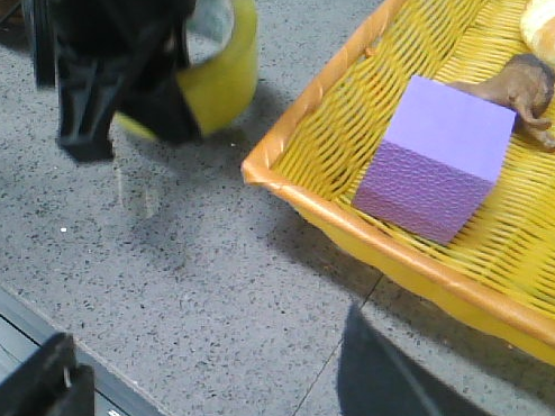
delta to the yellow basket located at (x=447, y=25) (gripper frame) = right 18.3 centimetres, then up 5.9 centimetres, then forward 35.5 centimetres
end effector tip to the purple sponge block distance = 21.4 centimetres
